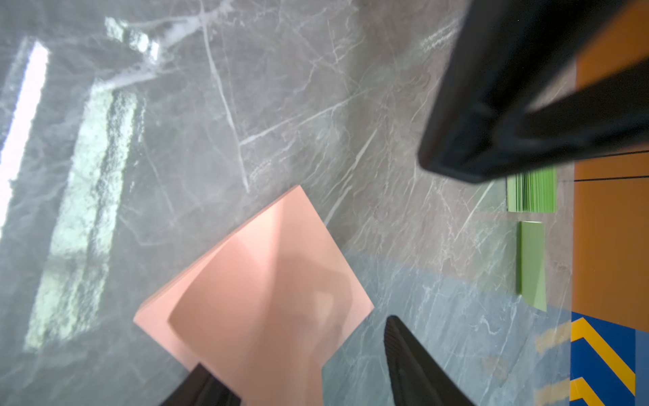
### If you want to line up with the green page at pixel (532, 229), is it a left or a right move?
right

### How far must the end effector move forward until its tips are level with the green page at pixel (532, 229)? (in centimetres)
14.6 cm

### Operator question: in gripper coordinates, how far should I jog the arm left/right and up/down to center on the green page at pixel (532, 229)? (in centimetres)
right 23.3 cm / down 5.1 cm

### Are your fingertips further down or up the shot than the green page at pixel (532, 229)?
down

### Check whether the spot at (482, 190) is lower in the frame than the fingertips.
no

